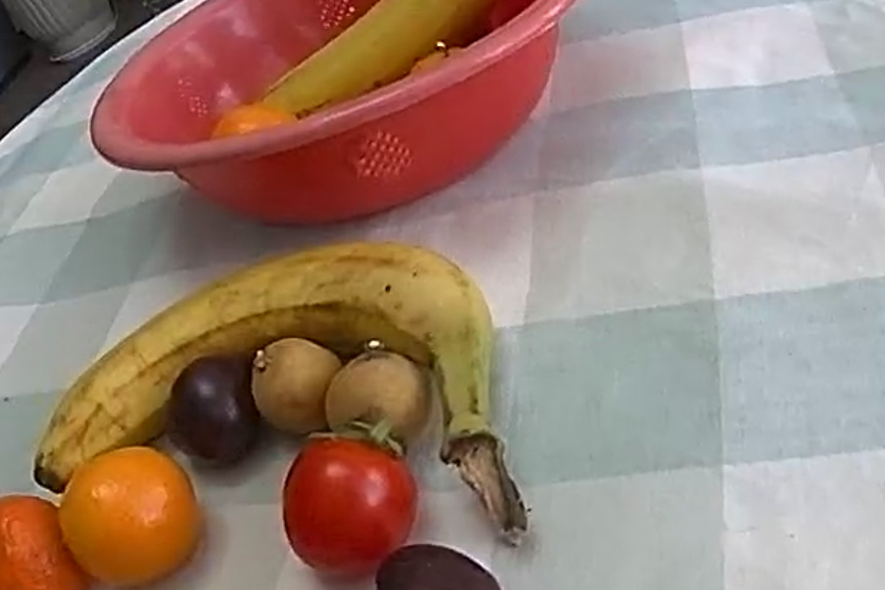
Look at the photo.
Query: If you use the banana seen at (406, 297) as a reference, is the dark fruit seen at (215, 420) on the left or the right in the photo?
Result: left
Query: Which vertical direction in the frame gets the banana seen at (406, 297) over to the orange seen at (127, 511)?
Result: down
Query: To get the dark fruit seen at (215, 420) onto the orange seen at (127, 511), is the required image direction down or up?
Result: down
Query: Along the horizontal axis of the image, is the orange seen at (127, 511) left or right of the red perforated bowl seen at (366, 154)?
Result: left
